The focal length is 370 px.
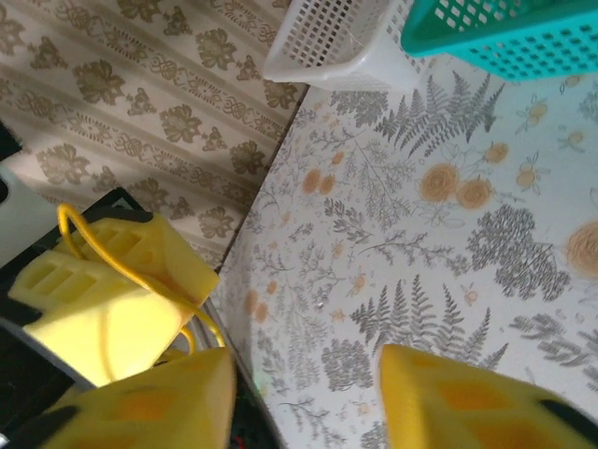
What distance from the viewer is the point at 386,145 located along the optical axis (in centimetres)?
43.1

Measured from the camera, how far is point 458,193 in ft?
1.089

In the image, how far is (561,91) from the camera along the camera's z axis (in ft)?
0.948

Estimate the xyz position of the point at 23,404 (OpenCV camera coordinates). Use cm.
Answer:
(-10.2, 6.6, 13.3)

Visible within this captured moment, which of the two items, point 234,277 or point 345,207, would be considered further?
point 234,277

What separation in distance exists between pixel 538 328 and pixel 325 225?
0.269 m

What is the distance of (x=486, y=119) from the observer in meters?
0.335

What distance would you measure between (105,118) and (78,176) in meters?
0.103

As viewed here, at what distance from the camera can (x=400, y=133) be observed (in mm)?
419

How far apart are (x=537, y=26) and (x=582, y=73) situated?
113mm

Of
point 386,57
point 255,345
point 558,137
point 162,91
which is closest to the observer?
point 558,137

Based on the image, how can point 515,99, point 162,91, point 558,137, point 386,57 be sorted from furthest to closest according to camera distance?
point 162,91, point 386,57, point 515,99, point 558,137

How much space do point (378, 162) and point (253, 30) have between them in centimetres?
38.1

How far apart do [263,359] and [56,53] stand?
0.525 meters

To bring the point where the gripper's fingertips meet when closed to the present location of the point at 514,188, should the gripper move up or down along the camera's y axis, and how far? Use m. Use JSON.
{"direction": "up", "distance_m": 0.064}

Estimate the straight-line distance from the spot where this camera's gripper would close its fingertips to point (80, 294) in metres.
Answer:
0.068

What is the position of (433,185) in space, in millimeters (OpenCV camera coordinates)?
(129, -38, 358)

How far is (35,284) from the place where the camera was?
0.117m

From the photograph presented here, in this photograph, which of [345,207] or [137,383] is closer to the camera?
[137,383]

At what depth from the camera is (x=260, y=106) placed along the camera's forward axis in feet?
2.247

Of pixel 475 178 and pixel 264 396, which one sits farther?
pixel 264 396

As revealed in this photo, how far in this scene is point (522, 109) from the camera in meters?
0.309

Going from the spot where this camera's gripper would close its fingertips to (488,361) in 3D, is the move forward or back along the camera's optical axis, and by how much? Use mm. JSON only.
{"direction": "forward", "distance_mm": 171}

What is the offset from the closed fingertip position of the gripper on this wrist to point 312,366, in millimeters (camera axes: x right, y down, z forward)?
(11, 122, 311)

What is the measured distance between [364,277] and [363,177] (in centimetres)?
12.6

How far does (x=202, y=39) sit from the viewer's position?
0.605 metres

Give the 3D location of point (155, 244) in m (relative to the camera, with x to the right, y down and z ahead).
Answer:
(-0.046, 0.006, 0.114)
